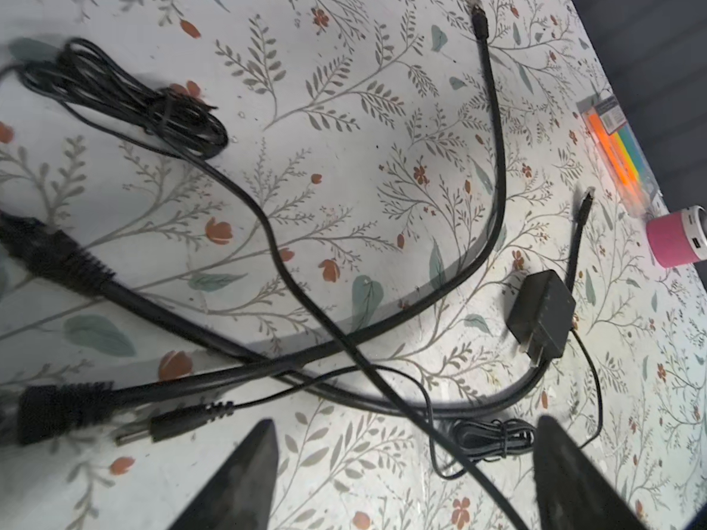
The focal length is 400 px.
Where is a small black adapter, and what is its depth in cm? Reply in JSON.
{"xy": [537, 318], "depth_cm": 26.6}
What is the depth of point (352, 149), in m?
0.24
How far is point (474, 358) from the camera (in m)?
0.25
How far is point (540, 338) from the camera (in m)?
0.27
